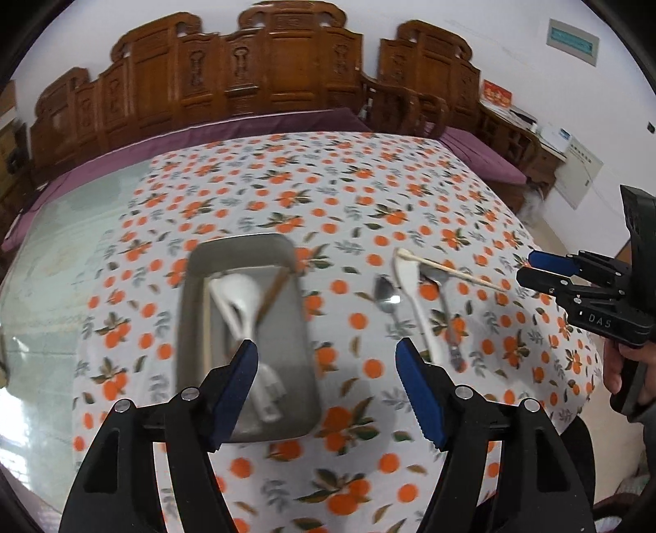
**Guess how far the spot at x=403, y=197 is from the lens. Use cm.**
43.7 cm

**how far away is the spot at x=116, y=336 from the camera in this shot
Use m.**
0.230 m

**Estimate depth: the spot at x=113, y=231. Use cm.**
33.5 cm

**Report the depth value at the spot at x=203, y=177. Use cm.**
43.7 cm

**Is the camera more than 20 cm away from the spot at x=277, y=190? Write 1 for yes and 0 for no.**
1

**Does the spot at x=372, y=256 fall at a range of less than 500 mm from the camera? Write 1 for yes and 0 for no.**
1

